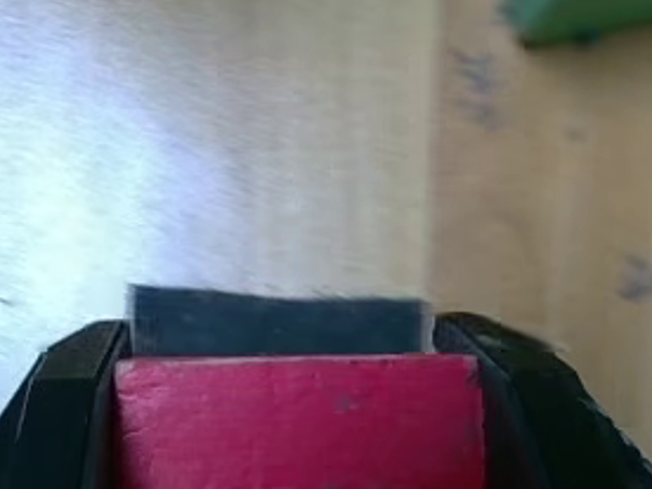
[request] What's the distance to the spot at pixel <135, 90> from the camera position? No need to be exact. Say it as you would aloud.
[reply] Sixteen centimetres.
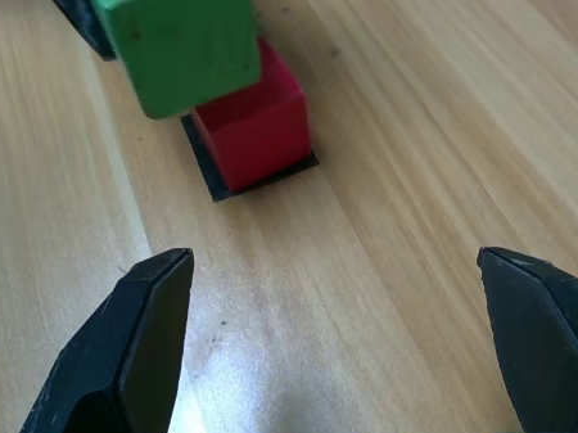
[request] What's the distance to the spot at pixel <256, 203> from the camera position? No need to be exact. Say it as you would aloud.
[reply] Twenty-one centimetres.
